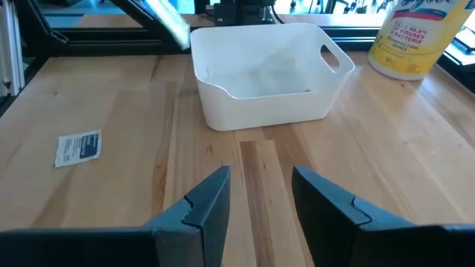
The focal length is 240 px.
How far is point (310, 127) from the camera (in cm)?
33.4
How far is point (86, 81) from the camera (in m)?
0.381
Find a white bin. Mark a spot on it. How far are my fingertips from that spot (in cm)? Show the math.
Where the fingertips would meet: pixel (265, 175), depth ≈ 10.9 cm
White bin: pixel (269, 84), depth ≈ 39.0 cm
Ahead = object depth - fingertip depth = 39.0 - 10.9 = 28.1 cm
Right of the fingertips ≈ 3.4 cm
Down from the fingertips ≈ -10.1 cm
Distance = √(ahead² + right² + down²) = √(28.1² + 3.4² + (-10.1)²) = 30.1 cm
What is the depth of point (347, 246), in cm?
6.2
